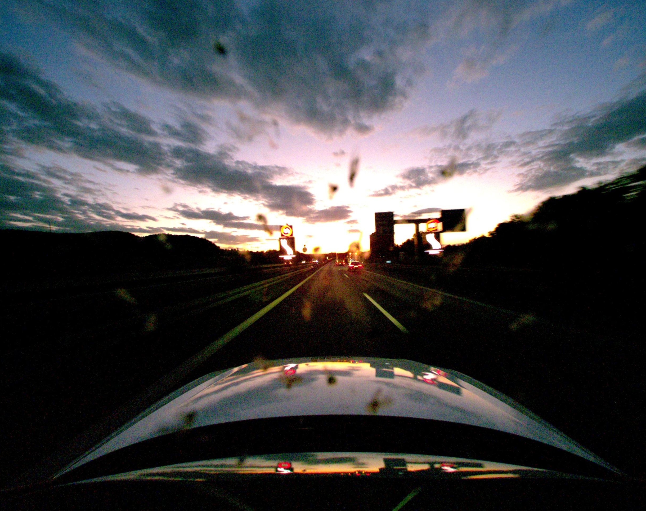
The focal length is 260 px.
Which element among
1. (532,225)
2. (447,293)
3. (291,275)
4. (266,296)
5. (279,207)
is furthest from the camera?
(532,225)

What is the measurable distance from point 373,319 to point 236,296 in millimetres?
4276

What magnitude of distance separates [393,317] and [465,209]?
38629 mm

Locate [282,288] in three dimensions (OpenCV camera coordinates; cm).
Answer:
(-226, 181, 1439)

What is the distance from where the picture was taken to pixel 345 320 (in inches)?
258

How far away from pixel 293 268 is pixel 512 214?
6106 cm

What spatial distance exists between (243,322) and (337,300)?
4.44 metres

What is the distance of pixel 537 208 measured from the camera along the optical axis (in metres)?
45.4

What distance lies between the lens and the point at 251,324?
248 inches

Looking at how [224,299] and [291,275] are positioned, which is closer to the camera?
[224,299]

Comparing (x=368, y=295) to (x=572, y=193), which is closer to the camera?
(x=368, y=295)

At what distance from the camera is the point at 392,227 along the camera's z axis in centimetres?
3917

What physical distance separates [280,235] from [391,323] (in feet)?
76.2

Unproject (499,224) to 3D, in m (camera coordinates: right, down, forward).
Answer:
(48.79, -8.47, 70.09)

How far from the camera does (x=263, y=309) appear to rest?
27.4 ft

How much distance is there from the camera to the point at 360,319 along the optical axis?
6626mm

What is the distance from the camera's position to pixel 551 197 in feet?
147

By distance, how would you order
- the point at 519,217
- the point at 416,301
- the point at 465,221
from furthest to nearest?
the point at 519,217
the point at 465,221
the point at 416,301

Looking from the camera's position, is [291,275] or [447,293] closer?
[447,293]

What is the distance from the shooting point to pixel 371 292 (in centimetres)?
1233

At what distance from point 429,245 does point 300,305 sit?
2236cm

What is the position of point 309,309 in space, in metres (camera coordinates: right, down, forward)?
(-0.44, 1.70, 8.23)

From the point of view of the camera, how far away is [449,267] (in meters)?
20.4
